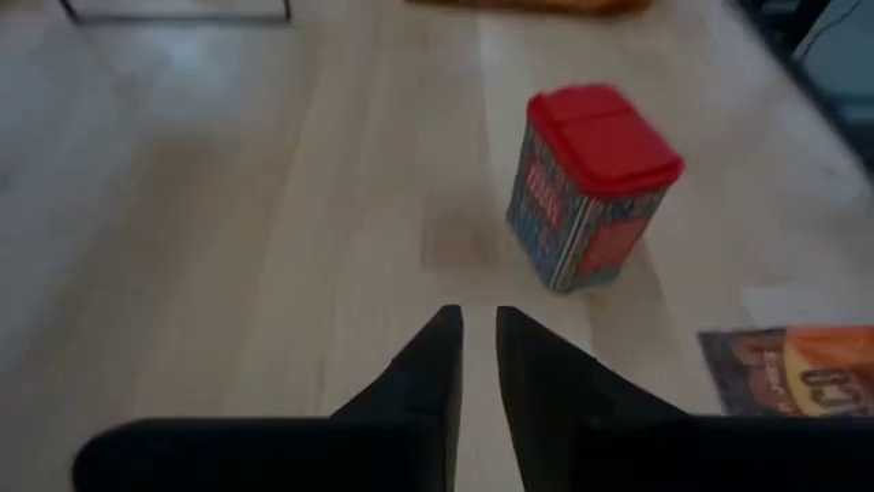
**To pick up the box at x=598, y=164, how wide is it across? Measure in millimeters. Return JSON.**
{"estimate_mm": 66}

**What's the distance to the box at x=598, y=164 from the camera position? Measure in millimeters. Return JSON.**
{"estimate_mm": 172}

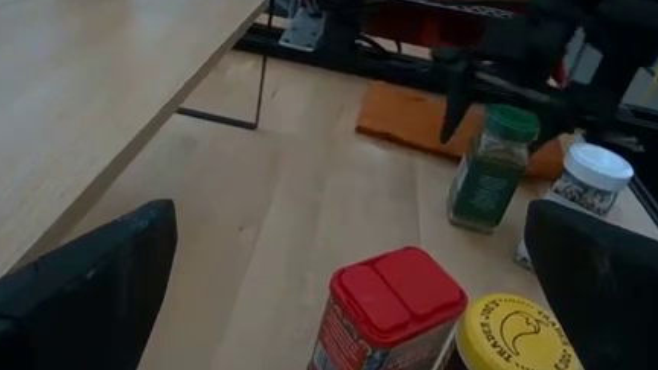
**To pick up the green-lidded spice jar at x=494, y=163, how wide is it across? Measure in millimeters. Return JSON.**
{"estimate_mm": 48}

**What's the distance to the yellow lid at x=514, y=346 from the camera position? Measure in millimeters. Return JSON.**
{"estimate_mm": 199}

